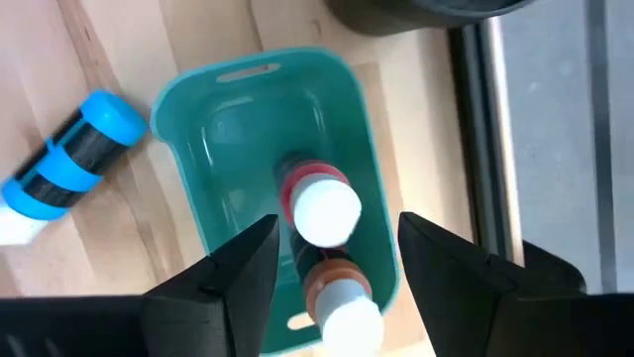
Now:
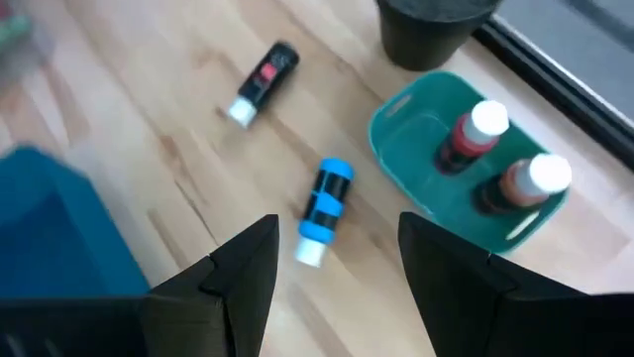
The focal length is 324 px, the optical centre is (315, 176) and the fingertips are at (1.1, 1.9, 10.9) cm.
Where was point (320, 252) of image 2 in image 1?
[32, 231]
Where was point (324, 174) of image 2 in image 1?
[78, 119]
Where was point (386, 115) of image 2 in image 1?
[215, 80]
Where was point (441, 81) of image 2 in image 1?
[330, 71]
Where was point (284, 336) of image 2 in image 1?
out of view
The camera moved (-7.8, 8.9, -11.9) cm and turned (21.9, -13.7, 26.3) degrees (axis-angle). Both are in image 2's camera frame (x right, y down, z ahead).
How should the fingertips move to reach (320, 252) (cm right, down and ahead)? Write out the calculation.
In image 1: (32, 231)
Lens distortion: small
Corrected for the turn = (32, 231) rotated by (-21.9, 13.7, -26.3) degrees = (183, 467)
Disparity in y = 467 − 252 = 215 px
Pixels from centre = 467 − 176 = 291 px
Depth = (focal length × move down − pixels from centre × move ahead) ÷ disparity = (324 × 8.9 − 291 × (-11.9)) ÷ 215 = (2883.6 − (-3462.9)) ÷ 215 = 6346.5 ÷ 215 = 29.5 cm
Right of the camera = (x − centre x) × depth ÷ focal length = (320 − 315) × 29.5 ÷ 324 = 0.5 cm
Down from the camera = (y − centre y) × depth ÷ focal length = (252 − 176) × 29.5 ÷ 324 = 6.9 cm
Offset = (right, down, depth) − fingertips = (0.5, 6.9, 29.5) − (1.1, 1.9, 10.9) = (-0.6, 5.0, 18.6) cm
If I closed now, would that point be between the fingertips? no
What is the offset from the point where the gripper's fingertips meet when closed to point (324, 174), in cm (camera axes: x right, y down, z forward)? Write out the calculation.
In image 1: (78, 119)
Lens distortion: small
Corrected for the turn = (78, 119) rotated by (-21.9, 13.7, -26.3) degrees = (195, 328)
Disparity in y = 328 − 174 = 154 px
Pixels from centre = 328 − 176 = 152 px
Depth = (focal length × move down − pixels from centre × move ahead) ÷ disparity = (324 × 8.9 − 152 × (-11.9)) ÷ 154 = (2883.6 − (-1808.8)) ÷ 154 = 4692.4 ÷ 154 = 30.5 cm
Right of the camera = (x − centre x) × depth ÷ focal length = (324 − 315) × 30.5 ÷ 324 = 0.8 cm
Down from the camera = (y − centre y) × depth ÷ focal length = (174 − 176) × 30.5 ÷ 324 = -0.2 cm
Offset = (right, down, depth) − fingertips = (0.8, -0.2, 30.5) − (1.1, 1.9, 10.9) = (-0.3, -2.1, 19.6) cm
If I closed now, would that point be between the fingertips? no
